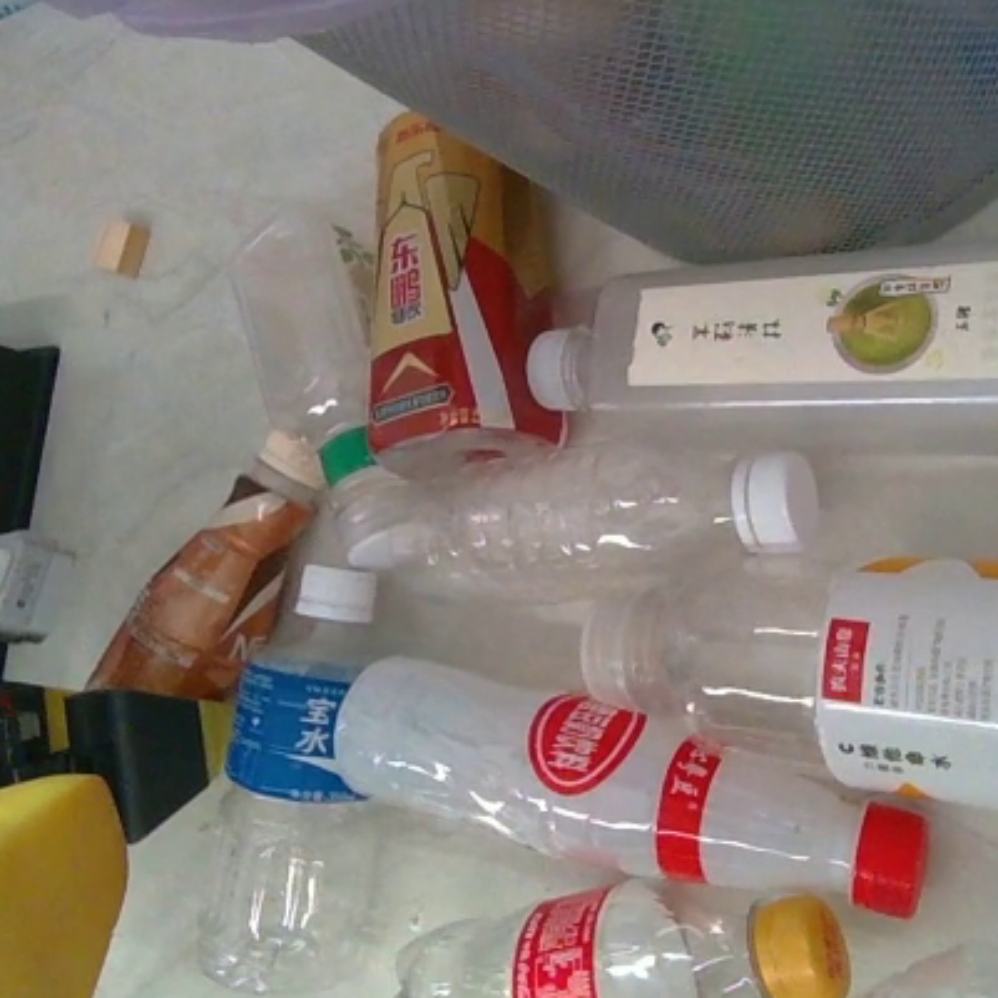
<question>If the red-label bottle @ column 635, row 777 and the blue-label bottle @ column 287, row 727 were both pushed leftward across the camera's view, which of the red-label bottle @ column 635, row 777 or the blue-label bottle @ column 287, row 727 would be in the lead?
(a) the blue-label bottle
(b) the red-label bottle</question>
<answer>(a)</answer>
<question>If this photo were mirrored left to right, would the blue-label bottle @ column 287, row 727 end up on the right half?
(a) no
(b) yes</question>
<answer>(b)</answer>
